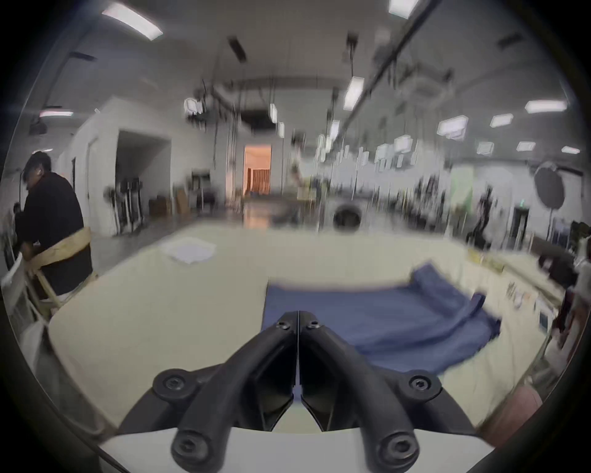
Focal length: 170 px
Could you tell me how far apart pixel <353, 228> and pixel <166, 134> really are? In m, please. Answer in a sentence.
As the crow flies, pixel <353, 228> to pixel <166, 134> is 5.43 m.
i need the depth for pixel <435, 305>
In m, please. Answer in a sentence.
The depth at pixel <435, 305> is 0.37 m.
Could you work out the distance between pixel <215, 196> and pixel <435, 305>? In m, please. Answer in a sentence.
The estimated distance from pixel <435, 305> to pixel <215, 196> is 6.72 m.
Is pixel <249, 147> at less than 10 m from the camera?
Yes
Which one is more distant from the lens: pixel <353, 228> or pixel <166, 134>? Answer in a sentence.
Comparing how far pixel <353, 228> and pixel <166, 134> are from the camera, the farther is pixel <166, 134>.
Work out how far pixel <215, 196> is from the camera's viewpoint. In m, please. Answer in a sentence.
The camera is separated from pixel <215, 196> by 5.92 m.
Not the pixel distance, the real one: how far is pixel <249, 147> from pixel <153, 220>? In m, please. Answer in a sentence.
The vector from pixel <249, 147> to pixel <153, 220> has a length of 4.61 m.
